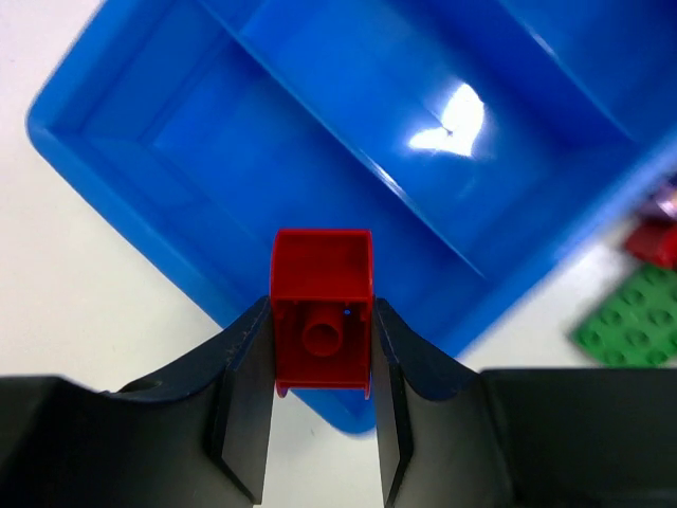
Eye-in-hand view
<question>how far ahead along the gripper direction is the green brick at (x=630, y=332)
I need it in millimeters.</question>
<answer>About 30 mm.</answer>
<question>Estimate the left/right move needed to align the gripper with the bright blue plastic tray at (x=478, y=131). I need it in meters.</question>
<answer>Estimate: 0.083 m to the right.</answer>
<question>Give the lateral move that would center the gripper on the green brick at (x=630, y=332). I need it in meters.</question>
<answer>Close to 0.167 m to the right.</answer>
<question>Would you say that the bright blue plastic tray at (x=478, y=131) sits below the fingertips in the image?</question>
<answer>No.</answer>
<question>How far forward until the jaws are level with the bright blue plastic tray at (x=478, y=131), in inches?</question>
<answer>About 4.5 in.</answer>
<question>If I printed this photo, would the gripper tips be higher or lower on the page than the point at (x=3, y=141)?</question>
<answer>The gripper tips are lower in the photo.</answer>
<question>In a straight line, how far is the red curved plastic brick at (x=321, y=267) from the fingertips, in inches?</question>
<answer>Around 0.7 in to the red curved plastic brick at (x=321, y=267).</answer>
